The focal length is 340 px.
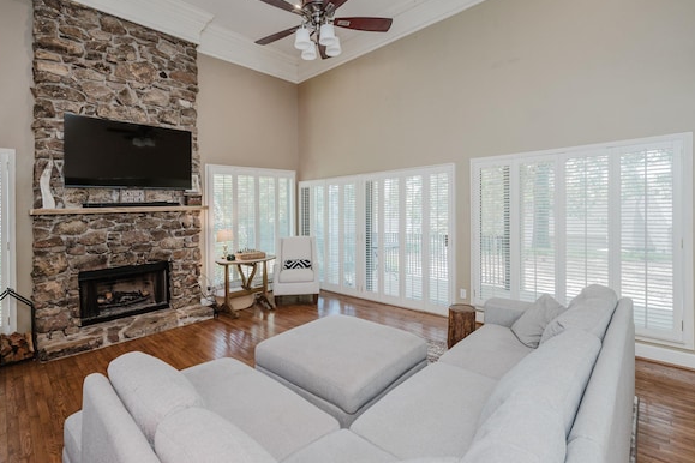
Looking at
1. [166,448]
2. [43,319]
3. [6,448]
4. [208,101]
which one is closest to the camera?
[166,448]

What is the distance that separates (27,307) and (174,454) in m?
4.16

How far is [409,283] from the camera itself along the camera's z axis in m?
4.94

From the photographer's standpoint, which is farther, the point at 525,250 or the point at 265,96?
the point at 265,96

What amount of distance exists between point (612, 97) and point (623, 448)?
3201 millimetres

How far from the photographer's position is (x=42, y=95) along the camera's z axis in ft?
12.1

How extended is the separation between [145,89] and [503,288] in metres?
5.18

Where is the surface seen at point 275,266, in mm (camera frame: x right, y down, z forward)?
(-1155, 568, 5467)

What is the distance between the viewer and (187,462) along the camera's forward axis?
86cm

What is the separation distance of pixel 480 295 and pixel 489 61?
2.85 metres

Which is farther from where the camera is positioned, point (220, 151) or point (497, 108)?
point (220, 151)

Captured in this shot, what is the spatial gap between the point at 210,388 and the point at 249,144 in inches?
184

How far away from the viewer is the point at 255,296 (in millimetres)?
5610

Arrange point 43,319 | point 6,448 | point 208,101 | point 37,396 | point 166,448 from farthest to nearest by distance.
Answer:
point 208,101, point 43,319, point 37,396, point 6,448, point 166,448

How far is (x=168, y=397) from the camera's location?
1.12m

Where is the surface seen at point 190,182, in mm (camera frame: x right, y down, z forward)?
(-2251, -696, 4870)

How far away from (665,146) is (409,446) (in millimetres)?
3481

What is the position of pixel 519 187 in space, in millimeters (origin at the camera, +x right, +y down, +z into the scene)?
(1958, -500, 3889)

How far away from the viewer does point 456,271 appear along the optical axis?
444 cm

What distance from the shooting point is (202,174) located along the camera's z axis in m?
5.19

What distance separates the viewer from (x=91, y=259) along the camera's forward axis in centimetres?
400

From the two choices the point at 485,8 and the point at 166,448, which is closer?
the point at 166,448

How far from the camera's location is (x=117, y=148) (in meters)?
4.21
